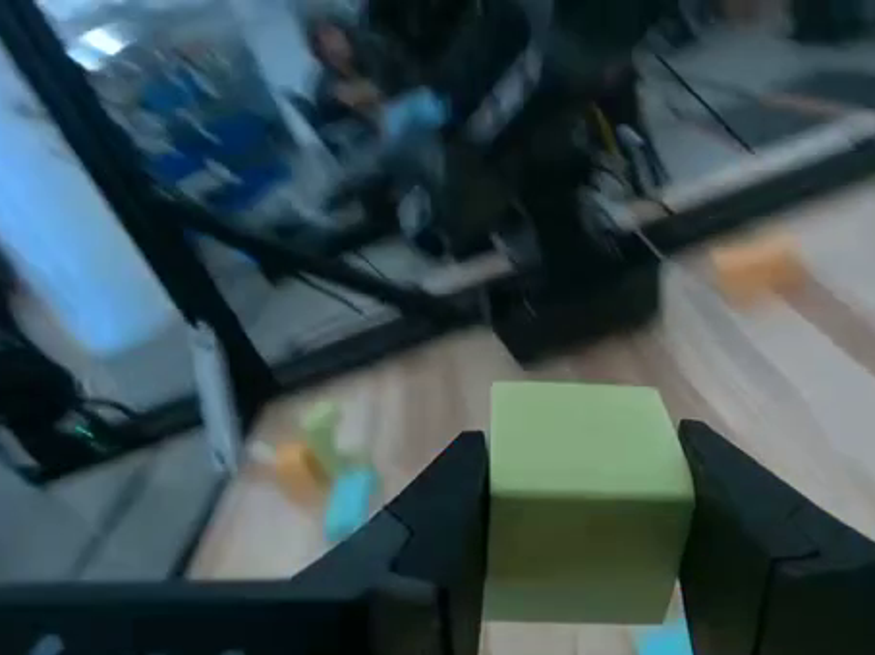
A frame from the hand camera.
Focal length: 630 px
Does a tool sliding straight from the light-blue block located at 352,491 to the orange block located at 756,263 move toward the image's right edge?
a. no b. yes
b
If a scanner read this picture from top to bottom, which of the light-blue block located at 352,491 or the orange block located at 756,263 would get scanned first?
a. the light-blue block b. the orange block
b
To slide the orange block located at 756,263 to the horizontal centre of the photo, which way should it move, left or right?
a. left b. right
a
